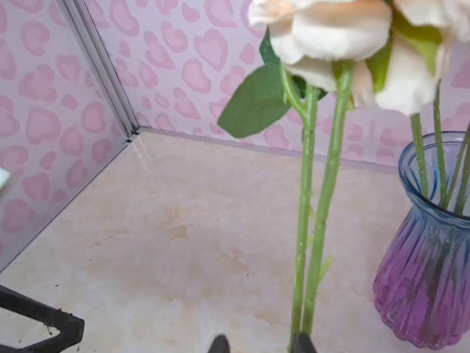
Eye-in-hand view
Question: From the camera's view, which way would the purple vase have to be slid to move it toward the gripper, right or left?
Answer: left

Question: Should a person facing the camera turn right to look at the purple vase?
Answer: no

